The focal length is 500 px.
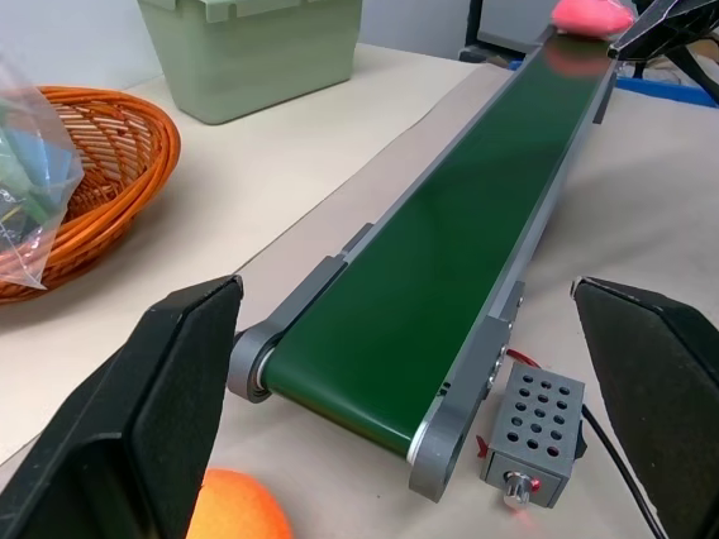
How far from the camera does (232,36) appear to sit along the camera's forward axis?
0.527 meters

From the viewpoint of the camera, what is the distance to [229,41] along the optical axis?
0.528 meters

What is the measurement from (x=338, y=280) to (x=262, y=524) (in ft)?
0.405

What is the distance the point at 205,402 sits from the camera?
8.0cm

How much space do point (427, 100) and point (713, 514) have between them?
24.85 inches

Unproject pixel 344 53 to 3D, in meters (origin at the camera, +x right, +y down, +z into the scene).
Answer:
(-0.020, -0.295, 0.674)

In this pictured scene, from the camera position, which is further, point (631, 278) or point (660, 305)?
point (631, 278)

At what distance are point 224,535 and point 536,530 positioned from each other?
142 millimetres

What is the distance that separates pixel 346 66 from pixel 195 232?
0.389 metres

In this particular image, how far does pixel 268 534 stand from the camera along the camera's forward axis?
0.206m

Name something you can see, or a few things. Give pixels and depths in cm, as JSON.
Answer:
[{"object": "pink toy", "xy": [591, 10], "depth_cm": 61.8}]

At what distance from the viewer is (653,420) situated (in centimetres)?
7.6

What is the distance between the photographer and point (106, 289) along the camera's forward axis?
0.364 m

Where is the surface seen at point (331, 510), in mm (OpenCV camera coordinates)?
(-14, 117, 242)

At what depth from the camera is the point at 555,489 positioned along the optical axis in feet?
0.761

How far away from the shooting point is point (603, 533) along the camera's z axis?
0.760 ft

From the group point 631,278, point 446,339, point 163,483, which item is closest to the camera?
point 163,483

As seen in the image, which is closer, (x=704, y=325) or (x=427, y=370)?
(x=704, y=325)
